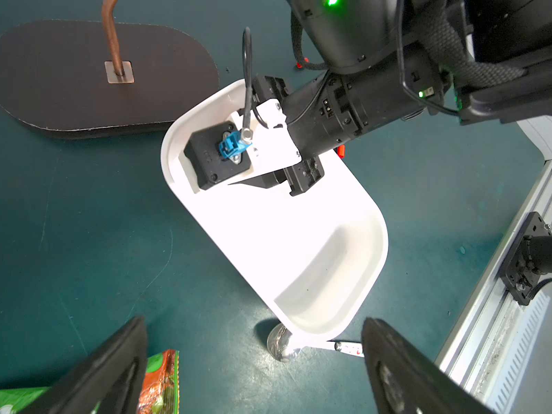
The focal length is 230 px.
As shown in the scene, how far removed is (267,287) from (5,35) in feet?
1.15

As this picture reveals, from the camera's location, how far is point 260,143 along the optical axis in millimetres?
175

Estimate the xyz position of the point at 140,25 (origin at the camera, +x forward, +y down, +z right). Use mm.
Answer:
(255, -200, -159)

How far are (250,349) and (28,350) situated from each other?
0.637 ft

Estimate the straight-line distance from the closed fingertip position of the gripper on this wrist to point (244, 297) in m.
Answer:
0.17

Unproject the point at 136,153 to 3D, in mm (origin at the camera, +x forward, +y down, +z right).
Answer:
(242, -55, -154)

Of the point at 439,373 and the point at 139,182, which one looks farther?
the point at 139,182

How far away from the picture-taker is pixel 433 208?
41.7cm

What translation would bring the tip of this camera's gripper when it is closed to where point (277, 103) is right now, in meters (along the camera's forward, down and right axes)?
(0.079, -0.122, 0.008)

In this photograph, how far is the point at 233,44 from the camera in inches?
12.49

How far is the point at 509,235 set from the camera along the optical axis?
0.49 m

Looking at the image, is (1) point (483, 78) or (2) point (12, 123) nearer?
(1) point (483, 78)

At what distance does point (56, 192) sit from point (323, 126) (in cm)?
25.0

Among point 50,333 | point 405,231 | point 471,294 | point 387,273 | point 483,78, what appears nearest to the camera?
point 483,78

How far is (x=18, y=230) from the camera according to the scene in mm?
189

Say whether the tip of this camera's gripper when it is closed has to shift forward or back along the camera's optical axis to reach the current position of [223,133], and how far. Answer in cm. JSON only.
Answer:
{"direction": "forward", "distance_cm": 8.2}

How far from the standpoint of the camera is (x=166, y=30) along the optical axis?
26.5 centimetres

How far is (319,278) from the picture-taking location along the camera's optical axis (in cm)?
29.4

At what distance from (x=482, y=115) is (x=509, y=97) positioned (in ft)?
0.04

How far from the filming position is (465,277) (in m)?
0.41

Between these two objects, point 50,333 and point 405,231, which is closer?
point 50,333

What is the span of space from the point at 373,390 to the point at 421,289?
330 millimetres

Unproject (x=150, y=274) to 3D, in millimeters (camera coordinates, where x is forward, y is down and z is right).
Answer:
(226, 63, -127)

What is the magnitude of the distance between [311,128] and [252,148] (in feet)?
0.15

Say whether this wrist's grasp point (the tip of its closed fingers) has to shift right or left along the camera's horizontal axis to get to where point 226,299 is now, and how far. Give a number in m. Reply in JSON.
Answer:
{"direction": "left", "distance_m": 0.047}

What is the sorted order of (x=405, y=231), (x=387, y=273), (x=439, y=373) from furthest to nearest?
(x=405, y=231) > (x=387, y=273) > (x=439, y=373)

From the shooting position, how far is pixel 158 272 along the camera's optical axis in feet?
0.75
